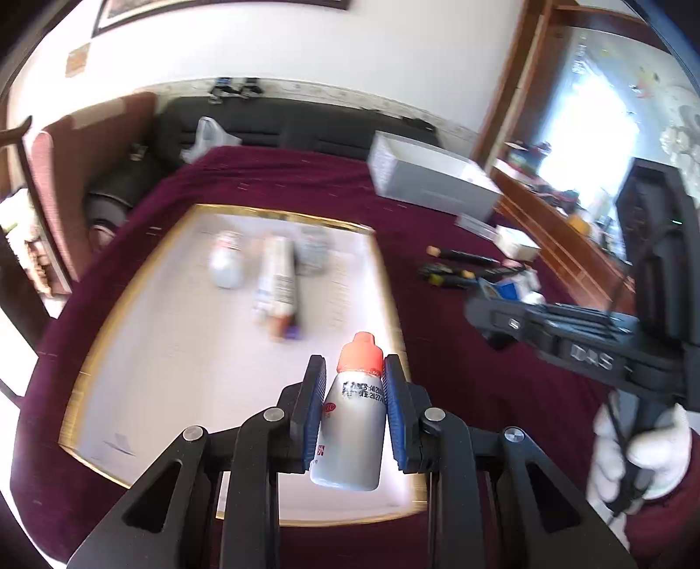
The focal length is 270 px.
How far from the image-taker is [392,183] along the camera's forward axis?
500mm

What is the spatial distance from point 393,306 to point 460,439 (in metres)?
0.232

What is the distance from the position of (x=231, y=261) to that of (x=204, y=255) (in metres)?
0.066

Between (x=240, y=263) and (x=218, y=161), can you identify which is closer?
(x=240, y=263)

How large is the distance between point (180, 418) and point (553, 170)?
164.9cm

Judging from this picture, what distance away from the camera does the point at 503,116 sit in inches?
49.30

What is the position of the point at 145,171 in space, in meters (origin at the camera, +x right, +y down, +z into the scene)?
(-1.017, -0.612, 0.919)

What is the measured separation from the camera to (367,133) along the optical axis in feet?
4.383

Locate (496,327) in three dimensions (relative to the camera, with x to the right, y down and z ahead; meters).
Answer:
(0.085, 0.018, 0.141)

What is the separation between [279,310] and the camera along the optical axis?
0.212m

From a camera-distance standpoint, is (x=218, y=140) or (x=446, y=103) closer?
(x=218, y=140)

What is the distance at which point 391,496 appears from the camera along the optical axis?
145 millimetres

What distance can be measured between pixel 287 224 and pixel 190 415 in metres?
0.239

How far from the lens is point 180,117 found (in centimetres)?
100.2

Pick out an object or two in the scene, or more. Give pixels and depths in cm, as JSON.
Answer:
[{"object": "orange cap", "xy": [361, 357], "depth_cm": 11.0}, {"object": "small box", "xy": [314, 254], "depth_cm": 27.9}, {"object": "long tube", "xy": [277, 280], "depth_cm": 23.2}]

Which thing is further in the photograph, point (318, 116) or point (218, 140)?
point (318, 116)

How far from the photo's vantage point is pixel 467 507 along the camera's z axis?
0.135 feet

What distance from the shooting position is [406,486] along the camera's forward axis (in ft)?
0.479
